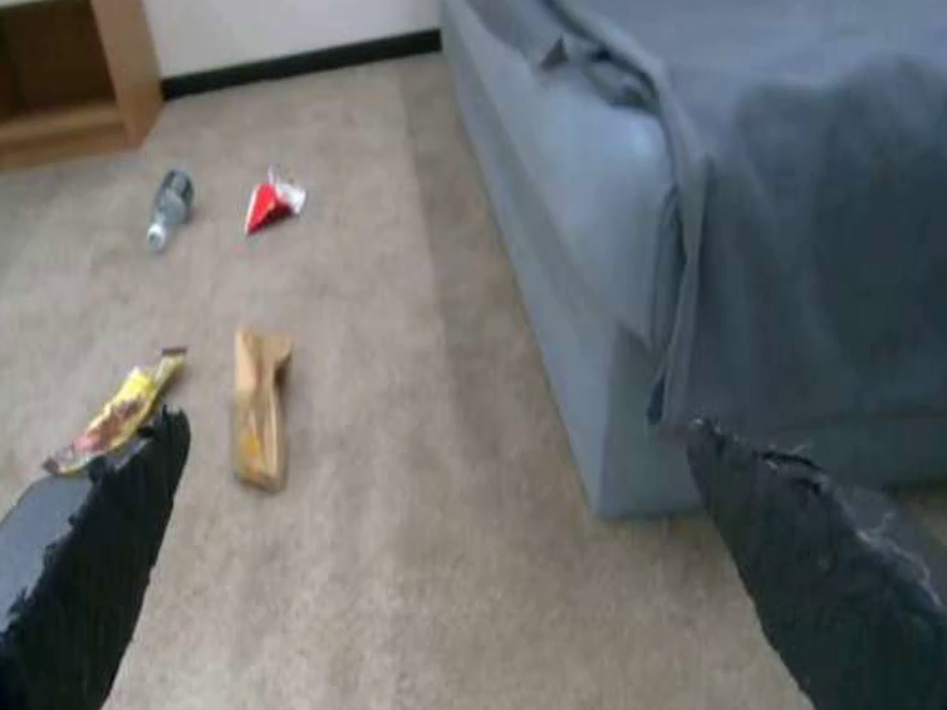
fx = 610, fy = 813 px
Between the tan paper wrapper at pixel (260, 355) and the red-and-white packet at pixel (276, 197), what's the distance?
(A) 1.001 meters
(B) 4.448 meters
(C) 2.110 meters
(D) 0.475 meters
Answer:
D
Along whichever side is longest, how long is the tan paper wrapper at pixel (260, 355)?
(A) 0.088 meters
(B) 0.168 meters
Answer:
B
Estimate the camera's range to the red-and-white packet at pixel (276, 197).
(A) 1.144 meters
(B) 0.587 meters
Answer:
A
